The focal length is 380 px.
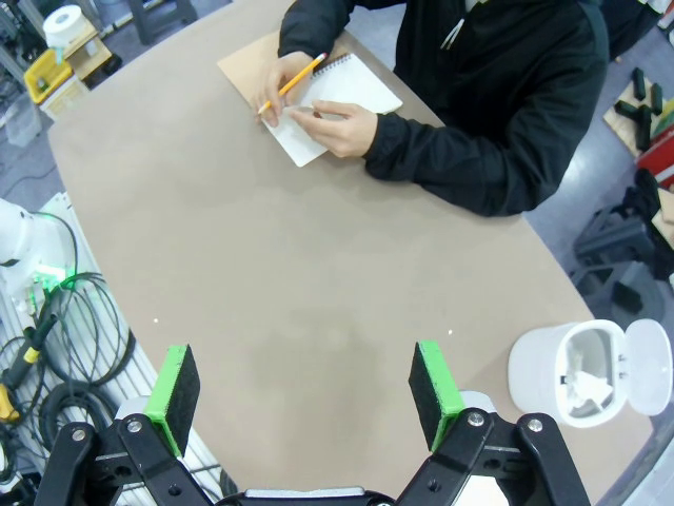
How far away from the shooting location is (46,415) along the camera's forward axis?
567mm

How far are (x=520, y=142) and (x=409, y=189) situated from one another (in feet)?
0.60

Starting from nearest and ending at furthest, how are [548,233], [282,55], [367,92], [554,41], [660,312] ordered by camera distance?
1. [554,41]
2. [282,55]
3. [367,92]
4. [660,312]
5. [548,233]

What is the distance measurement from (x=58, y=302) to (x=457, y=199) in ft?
2.55

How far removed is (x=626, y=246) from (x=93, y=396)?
1.73 meters

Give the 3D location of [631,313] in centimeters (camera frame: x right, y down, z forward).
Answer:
(99.5, 17.5, 102.0)

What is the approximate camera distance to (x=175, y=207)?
1.819 ft

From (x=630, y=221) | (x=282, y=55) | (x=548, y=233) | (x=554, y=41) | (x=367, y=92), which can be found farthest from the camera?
(x=548, y=233)

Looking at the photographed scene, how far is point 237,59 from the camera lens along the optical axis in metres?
0.62

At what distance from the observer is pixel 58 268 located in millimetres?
626

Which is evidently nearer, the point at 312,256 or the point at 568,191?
the point at 312,256

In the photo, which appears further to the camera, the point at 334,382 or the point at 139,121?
the point at 139,121

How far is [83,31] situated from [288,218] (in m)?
1.74

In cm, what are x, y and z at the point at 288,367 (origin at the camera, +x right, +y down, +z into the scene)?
(-6.8, 14.4, 50.8)

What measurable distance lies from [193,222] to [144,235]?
0.08 meters

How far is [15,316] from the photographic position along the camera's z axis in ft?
2.11

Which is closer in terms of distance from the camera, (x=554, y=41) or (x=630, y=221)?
(x=554, y=41)

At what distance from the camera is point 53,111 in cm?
148.2

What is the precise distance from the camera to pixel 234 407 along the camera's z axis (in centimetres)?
49.4

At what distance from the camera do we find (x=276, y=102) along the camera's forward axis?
1.721ft

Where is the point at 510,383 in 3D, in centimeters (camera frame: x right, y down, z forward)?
(25.1, 17.6, 50.1)

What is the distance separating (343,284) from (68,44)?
1.85m

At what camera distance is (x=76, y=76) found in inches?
57.13
